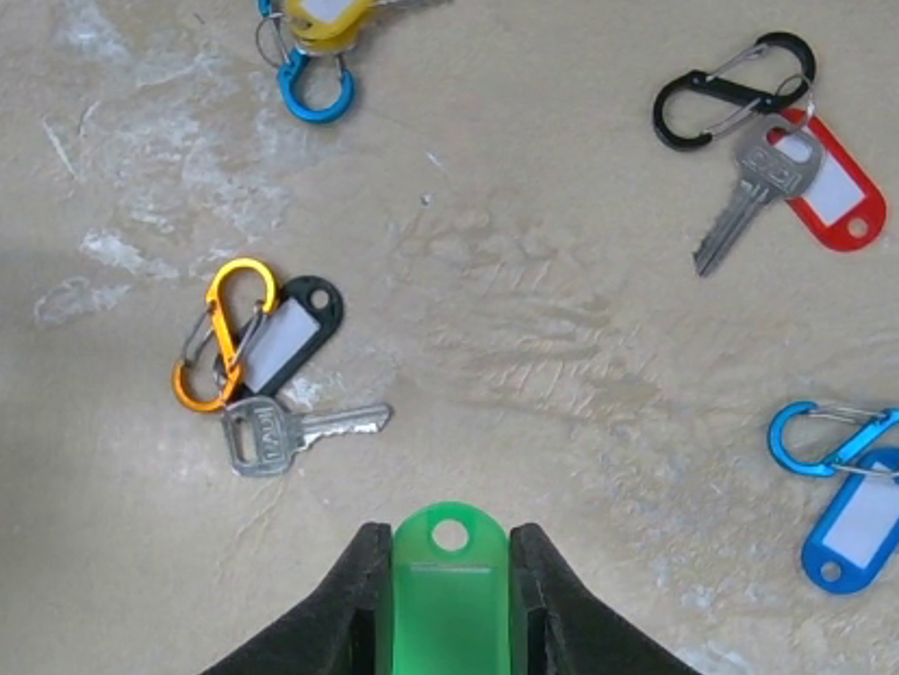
Report the depth value at the black clip @ (x=708, y=83).
257 mm
Check the length of the orange carabiner @ (x=211, y=322).
51 mm
